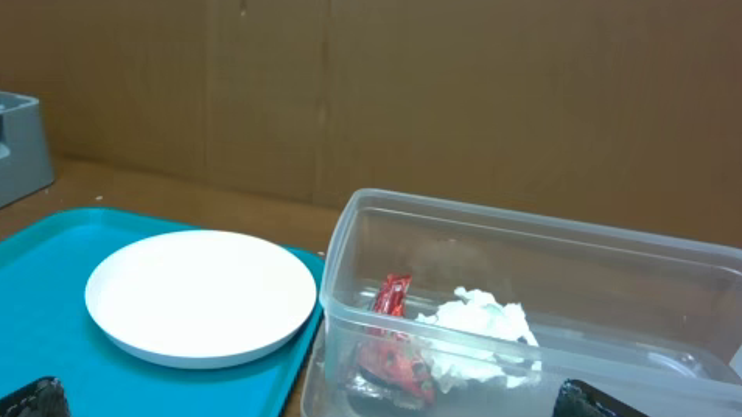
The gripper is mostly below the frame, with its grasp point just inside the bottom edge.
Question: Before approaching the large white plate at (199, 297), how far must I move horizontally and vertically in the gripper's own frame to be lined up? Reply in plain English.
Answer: It's 0.094 meters left and 0.167 meters down.

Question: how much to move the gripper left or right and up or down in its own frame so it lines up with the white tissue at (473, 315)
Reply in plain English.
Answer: Shift 0.123 meters right and 0.152 meters down.

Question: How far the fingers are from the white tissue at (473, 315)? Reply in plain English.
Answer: Something like 0.314 meters.

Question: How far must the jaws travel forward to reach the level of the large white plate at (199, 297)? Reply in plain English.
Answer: Approximately 0.290 meters.

